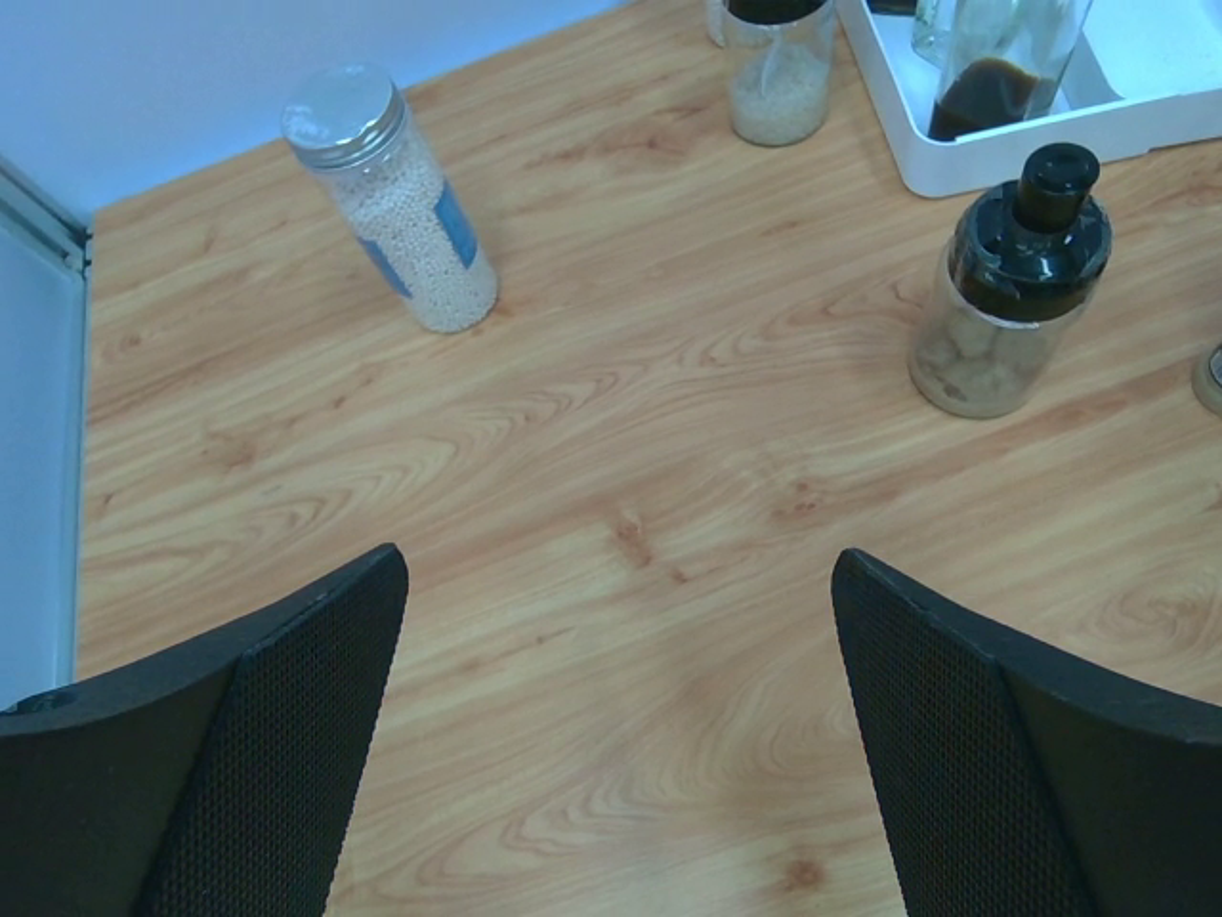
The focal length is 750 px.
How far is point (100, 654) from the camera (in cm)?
42.0
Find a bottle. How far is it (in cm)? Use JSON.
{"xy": [1024, 256], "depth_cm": 28.8}
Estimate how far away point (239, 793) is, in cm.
8.5
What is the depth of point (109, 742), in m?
0.06
